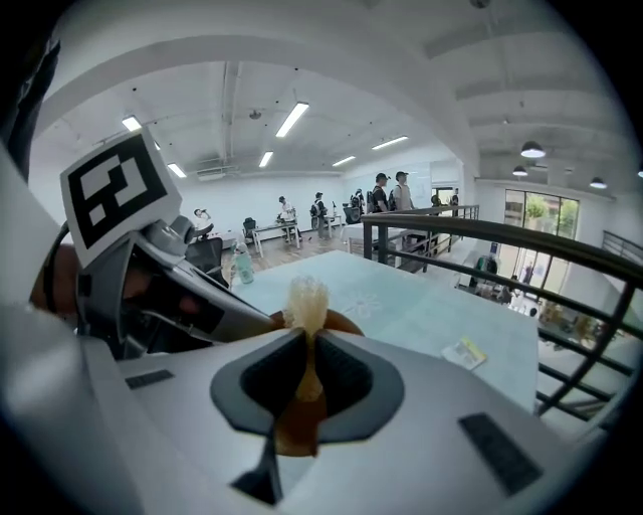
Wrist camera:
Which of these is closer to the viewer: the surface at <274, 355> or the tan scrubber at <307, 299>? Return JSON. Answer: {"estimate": "surface at <274, 355>"}
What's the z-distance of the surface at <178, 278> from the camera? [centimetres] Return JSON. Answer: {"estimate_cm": 7.2}
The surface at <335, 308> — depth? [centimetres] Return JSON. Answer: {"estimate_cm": 51.7}
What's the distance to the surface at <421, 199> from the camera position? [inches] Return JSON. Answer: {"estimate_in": 154.8}
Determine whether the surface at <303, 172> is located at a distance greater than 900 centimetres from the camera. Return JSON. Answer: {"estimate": false}
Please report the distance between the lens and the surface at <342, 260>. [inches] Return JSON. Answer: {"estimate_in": 37.4}
